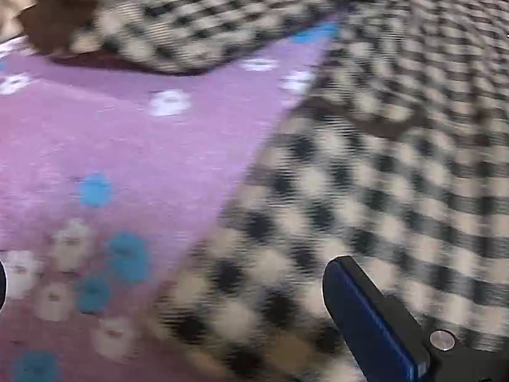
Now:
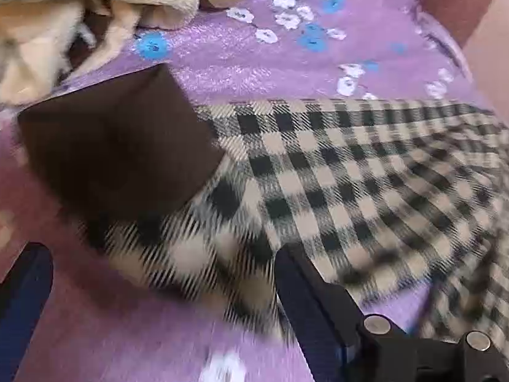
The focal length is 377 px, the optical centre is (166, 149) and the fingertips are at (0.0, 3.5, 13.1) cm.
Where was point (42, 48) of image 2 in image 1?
out of view
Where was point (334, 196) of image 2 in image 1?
[225, 8]
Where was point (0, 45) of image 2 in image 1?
out of view
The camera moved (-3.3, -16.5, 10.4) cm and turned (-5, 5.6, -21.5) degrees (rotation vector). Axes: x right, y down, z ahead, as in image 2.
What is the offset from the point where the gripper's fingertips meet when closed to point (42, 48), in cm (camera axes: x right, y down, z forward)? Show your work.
Same point in image 1: out of view, so can't triangulate
Depth by eye ≈ 17.6 cm
Right of the camera ≈ -6.2 cm
Down from the camera ≈ -5.0 cm
From the fingertips = (right, down, depth) − fingertips = (-6.2, -5.0, 17.6) − (0.0, 3.5, 13.1) = (-6.2, -8.5, 4.5) cm
Between the fingers? no
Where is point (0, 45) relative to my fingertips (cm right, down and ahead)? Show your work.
Same point in image 1: out of view, so can't triangulate
Depth by eye ≈ 16.9 cm
Right of the camera ≈ -8.2 cm
Down from the camera ≈ -5.2 cm
From the fingertips = (right, down, depth) − fingertips = (-8.2, -5.2, 16.9) − (0.0, 3.5, 13.1) = (-8.2, -8.7, 3.8) cm
Between the fingers? no
